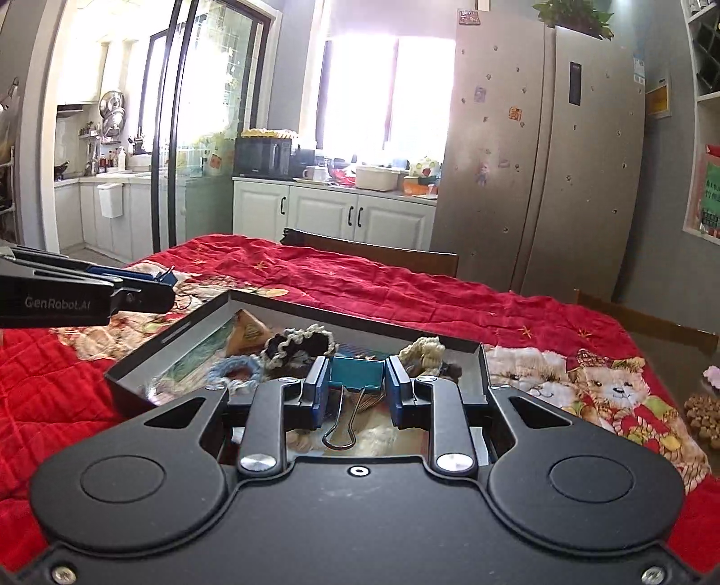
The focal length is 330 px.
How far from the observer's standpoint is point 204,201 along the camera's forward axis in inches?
83.32

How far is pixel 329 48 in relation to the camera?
208.4cm

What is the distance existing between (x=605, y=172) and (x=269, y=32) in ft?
8.002

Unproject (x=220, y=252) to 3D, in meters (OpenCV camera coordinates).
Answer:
(-0.285, -0.064, 0.657)

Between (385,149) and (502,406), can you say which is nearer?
(502,406)

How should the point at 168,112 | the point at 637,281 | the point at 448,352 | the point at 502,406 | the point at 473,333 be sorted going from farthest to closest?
the point at 168,112 → the point at 637,281 → the point at 473,333 → the point at 448,352 → the point at 502,406

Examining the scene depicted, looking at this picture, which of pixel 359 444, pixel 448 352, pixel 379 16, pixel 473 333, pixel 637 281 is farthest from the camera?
pixel 379 16

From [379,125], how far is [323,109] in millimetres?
461

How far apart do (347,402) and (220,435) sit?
0.773ft

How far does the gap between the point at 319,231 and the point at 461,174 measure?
0.971 meters

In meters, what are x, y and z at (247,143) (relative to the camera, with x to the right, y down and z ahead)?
(-0.743, -0.942, 2.041)

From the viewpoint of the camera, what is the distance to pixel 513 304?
0.550 meters

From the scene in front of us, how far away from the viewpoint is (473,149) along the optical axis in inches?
50.00

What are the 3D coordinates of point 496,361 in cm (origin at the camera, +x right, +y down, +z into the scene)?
(17.3, 9.8, 38.7)

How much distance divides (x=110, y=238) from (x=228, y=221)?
1415 mm

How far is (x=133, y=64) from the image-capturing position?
262.7cm

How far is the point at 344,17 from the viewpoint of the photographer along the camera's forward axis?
76.73 inches

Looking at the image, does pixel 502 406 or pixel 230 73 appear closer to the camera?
pixel 502 406

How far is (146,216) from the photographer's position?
2240 millimetres

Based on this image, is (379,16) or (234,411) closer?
(234,411)

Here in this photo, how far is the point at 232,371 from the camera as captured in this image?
0.305 metres

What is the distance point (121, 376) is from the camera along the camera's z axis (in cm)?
24.2

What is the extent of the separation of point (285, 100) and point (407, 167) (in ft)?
3.557
